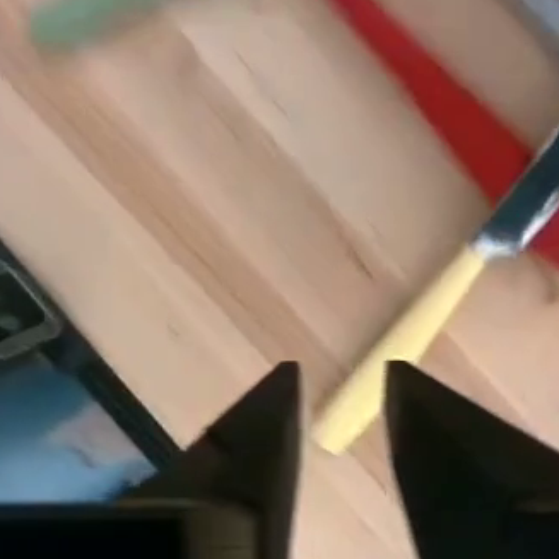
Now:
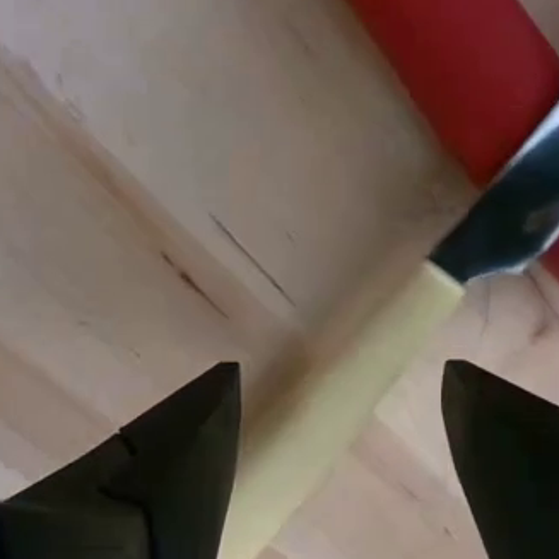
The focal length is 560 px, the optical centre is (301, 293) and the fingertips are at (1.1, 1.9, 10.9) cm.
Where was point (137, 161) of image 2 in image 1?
[327, 188]
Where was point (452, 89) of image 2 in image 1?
[482, 159]
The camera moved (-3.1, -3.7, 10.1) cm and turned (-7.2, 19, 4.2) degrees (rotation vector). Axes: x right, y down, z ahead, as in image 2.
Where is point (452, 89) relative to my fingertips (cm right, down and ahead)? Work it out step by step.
Match in image 1: (482, 159)
Lens distortion: small
Corrected for the turn = (482, 159) rotated by (7.2, -19, -4.2) degrees = (281, 83)
Shift in x = 281 − 452 = -171 px
Pixels from centre = 281 − 301 = -20 px
Depth = (focal length × move right − pixels from centre × move ahead) / shift = (560 × (-3.1) − (-20) × 10.1) / (-171) = (-1736 − (-202)) / (-171) = -1534 / (-171) = 9.0 cm
Right of the camera = (x − centre x) × depth / focal length = (452 − 301) × 9.0 / 560 = 2.4 cm
Down from the camera = (y − centre y) × depth / focal length = (89 − 293) × 9.0 / 560 = -3.3 cm
Offset = (right, down, depth) − fingertips = (2.4, -3.3, 9.0) − (1.1, 1.9, 10.9) = (1.3, -5.2, -1.9) cm
Between the fingers? no
